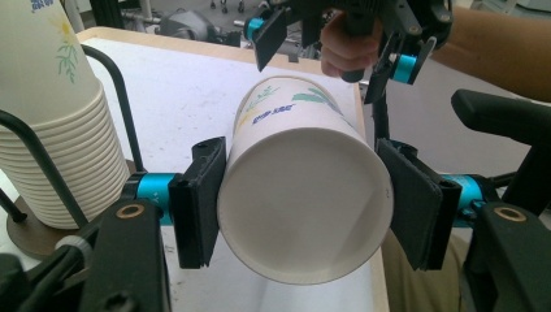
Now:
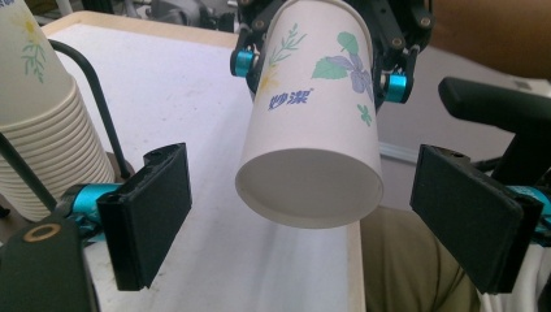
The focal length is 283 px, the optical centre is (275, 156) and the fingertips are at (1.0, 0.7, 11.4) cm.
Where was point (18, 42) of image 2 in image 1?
[55, 42]
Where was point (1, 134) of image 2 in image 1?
[34, 133]
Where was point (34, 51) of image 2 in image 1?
[68, 52]
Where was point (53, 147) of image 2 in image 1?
[78, 149]
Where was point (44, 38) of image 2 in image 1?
[77, 40]
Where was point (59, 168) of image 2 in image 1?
[81, 170]
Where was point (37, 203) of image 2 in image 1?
[57, 206]
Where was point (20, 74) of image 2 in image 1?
[54, 73]
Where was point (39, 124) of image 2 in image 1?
[67, 124]
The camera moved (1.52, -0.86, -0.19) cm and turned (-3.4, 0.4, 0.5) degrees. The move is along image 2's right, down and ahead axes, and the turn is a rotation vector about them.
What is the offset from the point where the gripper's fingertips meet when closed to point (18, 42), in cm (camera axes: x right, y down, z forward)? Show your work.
Same point in image 1: (55, 42)
Lens distortion: small
Corrected for the turn = (55, 42) rotated by (3.4, -0.4, -0.5) degrees = (45, 23)
Shift in x = 45 − 18 = 27 px
Pixels from centre = 45 − 275 = -230 px
Depth = (focal length × move right − pixels from centre × move ahead) ÷ shift = (283 × 1.52 − (-230) × (-0.19)) ÷ 27 = (430.16 − 43.7) ÷ 27 = 386.46 ÷ 27 = 14.3 cm
Right of the camera = (x − centre x) × depth ÷ focal length = (18 − 275) × 14.3 ÷ 283 = -13.0 cm
Down from the camera = (y − centre y) × depth ÷ focal length = (42 − 156) × 14.3 ÷ 283 = -5.8 cm
Offset = (right, down, depth) − fingertips = (-13.0, -5.8, 14.3) − (1.0, 0.7, 11.4) = (-14.0, -6.5, 2.9) cm
Would closing now pinch that exact spot? no
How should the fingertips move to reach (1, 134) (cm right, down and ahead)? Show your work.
Same point in image 1: (34, 133)
Lens distortion: small
Corrected for the turn = (34, 133) rotated by (3.4, -0.4, -0.5) degrees = (29, 118)
Shift in x = 29 − 1 = 28 px
Pixels from centre = 29 − 275 = -246 px
Depth = (focal length × move right − pixels from centre × move ahead) ÷ shift = (283 × 1.52 − (-246) × (-0.19)) ÷ 28 = (430.16 − 46.74) ÷ 28 = 383.42 ÷ 28 = 13.7 cm
Right of the camera = (x − centre x) × depth ÷ focal length = (1 − 275) × 13.7 ÷ 283 = -13.3 cm
Down from the camera = (y − centre y) × depth ÷ focal length = (134 − 156) × 13.7 ÷ 283 = -1.1 cm
Offset = (right, down, depth) − fingertips = (-13.3, -1.1, 13.7) − (1.0, 0.7, 11.4) = (-14.3, -1.8, 2.3) cm
Would closing now pinch that exact spot? no
